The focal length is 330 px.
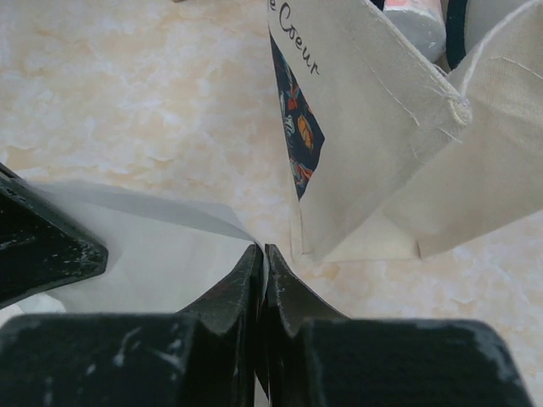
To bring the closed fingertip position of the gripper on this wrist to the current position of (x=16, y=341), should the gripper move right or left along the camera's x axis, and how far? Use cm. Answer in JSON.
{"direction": "left", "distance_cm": 2.1}

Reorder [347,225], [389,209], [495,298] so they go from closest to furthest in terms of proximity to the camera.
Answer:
[347,225], [389,209], [495,298]

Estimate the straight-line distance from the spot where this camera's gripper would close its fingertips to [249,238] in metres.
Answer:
0.194

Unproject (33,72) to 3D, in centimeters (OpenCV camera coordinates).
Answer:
(-27.9, -15.7, 38.5)

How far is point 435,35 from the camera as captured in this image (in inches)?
10.70

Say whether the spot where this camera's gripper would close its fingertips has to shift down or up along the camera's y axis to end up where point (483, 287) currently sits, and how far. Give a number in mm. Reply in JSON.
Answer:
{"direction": "down", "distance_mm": 65}

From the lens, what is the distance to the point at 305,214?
0.311 m

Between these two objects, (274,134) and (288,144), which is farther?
(274,134)

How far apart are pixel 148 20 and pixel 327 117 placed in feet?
1.128

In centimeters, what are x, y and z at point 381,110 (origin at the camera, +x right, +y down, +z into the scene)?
(4.7, -4.1, 14.3)

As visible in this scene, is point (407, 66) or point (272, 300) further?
point (407, 66)

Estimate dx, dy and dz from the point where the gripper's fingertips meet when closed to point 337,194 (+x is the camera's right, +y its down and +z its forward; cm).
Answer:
(4.8, -2.8, 7.6)

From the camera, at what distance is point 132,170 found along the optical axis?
35.6 cm

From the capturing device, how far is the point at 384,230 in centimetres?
32.5

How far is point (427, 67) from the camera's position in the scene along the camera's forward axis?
0.106 metres

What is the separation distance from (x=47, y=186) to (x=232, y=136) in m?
0.200

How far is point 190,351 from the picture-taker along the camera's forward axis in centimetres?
3.1

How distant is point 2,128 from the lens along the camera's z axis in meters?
0.360

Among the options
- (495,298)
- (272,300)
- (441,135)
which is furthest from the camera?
(495,298)

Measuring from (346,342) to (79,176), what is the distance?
0.383 metres

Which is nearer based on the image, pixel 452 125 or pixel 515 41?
pixel 452 125

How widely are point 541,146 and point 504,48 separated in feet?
0.190

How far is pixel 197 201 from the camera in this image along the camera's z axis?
35.0 centimetres

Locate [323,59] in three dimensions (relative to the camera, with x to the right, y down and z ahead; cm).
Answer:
(2.9, -8.0, 18.1)

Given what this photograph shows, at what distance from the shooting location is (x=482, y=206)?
227mm

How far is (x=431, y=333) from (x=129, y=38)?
18.77 inches

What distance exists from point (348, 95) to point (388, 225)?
0.180 meters
